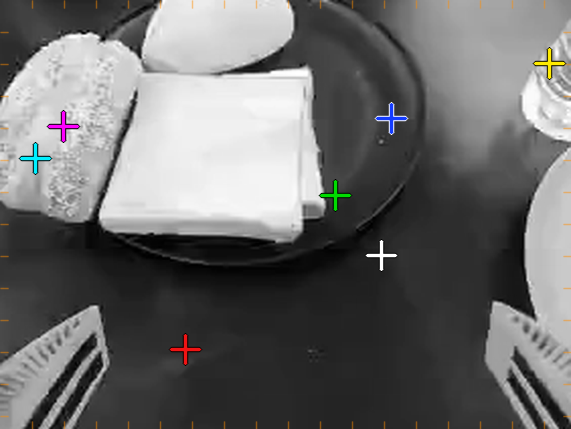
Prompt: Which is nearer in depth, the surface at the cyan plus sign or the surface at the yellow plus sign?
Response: the surface at the cyan plus sign

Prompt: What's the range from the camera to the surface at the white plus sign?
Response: 288 mm

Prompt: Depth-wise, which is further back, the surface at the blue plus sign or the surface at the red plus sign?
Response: the surface at the blue plus sign

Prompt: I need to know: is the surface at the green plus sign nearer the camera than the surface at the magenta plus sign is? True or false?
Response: false

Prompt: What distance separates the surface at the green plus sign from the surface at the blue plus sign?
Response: 74 mm

